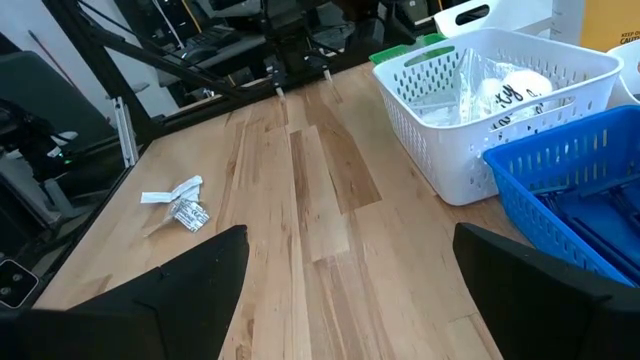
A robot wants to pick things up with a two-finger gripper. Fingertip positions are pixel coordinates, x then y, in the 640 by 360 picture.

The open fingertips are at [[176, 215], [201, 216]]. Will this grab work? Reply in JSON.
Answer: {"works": false, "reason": "too_narrow"}

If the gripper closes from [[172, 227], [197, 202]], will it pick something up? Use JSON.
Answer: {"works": true}

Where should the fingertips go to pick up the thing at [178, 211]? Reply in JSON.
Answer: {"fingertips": [[173, 231], [202, 202]]}

